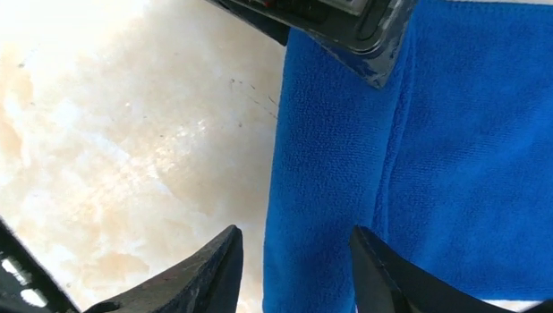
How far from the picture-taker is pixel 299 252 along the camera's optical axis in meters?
0.16

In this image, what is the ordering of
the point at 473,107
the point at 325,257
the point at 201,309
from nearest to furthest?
the point at 201,309
the point at 325,257
the point at 473,107

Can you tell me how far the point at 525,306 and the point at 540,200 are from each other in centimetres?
6.2

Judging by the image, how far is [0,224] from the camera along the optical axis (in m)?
0.19

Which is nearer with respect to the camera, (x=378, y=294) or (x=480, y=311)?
(x=480, y=311)

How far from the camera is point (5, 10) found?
0.18m

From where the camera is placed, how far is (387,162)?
17.9cm

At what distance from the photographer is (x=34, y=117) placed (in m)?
0.18

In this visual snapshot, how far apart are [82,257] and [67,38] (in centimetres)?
10.2

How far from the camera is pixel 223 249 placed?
114mm

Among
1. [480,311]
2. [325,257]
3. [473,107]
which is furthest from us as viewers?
[473,107]

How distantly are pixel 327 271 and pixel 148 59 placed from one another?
0.412ft

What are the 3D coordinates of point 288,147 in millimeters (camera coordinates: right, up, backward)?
(5, 4, -164)

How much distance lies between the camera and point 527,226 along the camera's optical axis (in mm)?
194

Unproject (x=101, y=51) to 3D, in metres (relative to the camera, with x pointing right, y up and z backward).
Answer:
(-0.078, 0.047, -0.183)

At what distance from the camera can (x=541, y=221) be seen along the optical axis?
7.63 inches

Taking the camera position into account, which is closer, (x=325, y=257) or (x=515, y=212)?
(x=325, y=257)

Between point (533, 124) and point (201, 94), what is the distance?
0.17 m

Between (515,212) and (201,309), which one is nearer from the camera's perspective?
(201,309)

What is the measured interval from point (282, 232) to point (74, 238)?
0.10 m

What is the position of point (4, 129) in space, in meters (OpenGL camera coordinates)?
(-0.122, 0.012, -0.184)

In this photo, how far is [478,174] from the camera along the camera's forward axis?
0.614ft

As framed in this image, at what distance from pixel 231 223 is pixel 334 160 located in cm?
6.6
